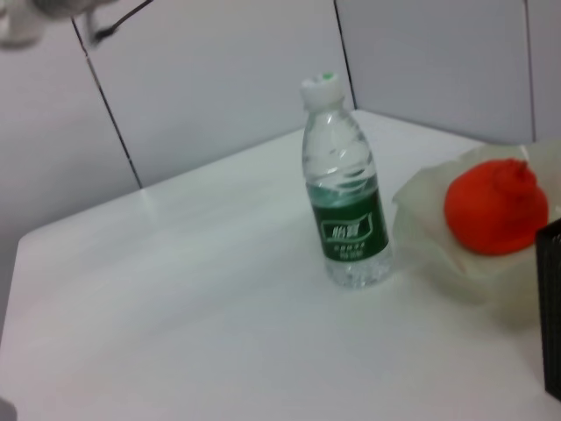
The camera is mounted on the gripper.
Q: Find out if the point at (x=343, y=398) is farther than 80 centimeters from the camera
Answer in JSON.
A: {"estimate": false}
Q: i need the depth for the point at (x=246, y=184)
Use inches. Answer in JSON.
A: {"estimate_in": 30.2}
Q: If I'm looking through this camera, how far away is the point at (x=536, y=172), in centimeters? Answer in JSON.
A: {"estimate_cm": 50.2}
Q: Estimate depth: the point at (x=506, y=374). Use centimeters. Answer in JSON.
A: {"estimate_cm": 34.2}
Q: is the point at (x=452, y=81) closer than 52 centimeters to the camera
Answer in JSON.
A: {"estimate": false}
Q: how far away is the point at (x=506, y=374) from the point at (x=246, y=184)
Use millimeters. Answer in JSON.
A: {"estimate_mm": 491}
